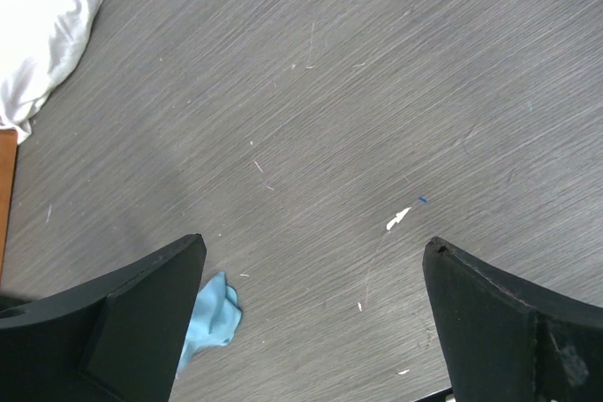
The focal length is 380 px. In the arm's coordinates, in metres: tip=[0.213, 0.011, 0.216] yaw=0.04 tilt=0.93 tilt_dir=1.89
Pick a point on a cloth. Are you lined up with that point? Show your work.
Cloth: at (214, 318)
Going straight down, the gripper lands at: (394, 221)
Offset right in the image ≈ -0.180 m
Offset up in the image ≈ -0.101 m
Image right, in the arm's axes = (cos(yaw), sin(yaw)) = (cos(0.04), sin(0.04)) = (0.999, 0.040)
Image up, in the arm's axes = (-sin(yaw), cos(yaw)) = (-0.040, 0.999)
Move = offset right × image right + offset up × image up = -0.180 × (0.999, 0.040) + (-0.101) × (-0.040, 0.999) = (-0.176, -0.108) m
Target = tip + move = (0.213, 0.011) + (-0.176, -0.108) = (0.037, -0.097) m
Length of the move = √((-0.176)² + (-0.108)²) = 0.206 m
Lined up (within 0.02 m)? 0.206 ≥ 0.02, so no
